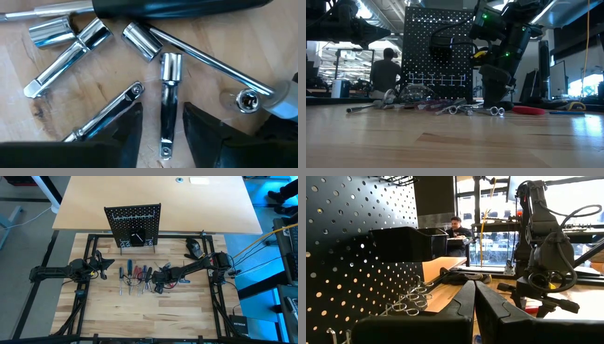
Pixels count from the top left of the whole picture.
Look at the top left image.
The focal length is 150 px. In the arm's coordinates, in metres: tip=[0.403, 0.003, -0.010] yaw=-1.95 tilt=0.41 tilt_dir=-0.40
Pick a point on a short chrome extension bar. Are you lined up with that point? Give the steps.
Short chrome extension bar: pixel (168, 101)
Spot straight below the gripper: (162, 109)
Offset right in the image ≈ 0.004 m
Offset up in the image ≈ 0.007 m
Image right, in the arm's axes = (cos(yaw), sin(yaw)) = (cos(-1.95), sin(-1.95)) = (-0.370, -0.929)
Image up, in the arm's axes = (-sin(yaw), cos(yaw)) = (0.929, -0.370)
Move = offset right * image right + offset up * image up = 0.004 * (-0.370, -0.929) + 0.007 * (0.929, -0.370) = (0.005, -0.006) m
Target = tip + move = (0.403, 0.003) + (0.005, -0.006) = (0.408, -0.003) m
Length of the move = sqrt(0.005^2 + (-0.006)^2) = 0.008 m
Lined up (within 0.02 m)? 0.008 < 0.02, so yes
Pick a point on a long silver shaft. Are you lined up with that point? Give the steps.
Long silver shaft: pixel (210, 59)
Spot straight below the gripper: (162, 109)
Offset right in the image ≈ 0.032 m
Offset up in the image ≈ 0.035 m
Image right, in the arm's axes = (cos(yaw), sin(yaw)) = (cos(-1.95), sin(-1.95)) = (-0.370, -0.929)
Image up, in the arm's axes = (-sin(yaw), cos(yaw)) = (0.929, -0.370)
Move = offset right * image right + offset up * image up = 0.032 * (-0.370, -0.929) + 0.035 * (0.929, -0.370) = (0.021, -0.043) m
Target = tip + move = (0.403, 0.003) + (0.021, -0.043) = (0.424, -0.040) m
Length of the move = sqrt(0.021^2 + (-0.043)^2) = 0.048 m
Lined up (within 0.02 m)? 0.048 >= 0.02, so no
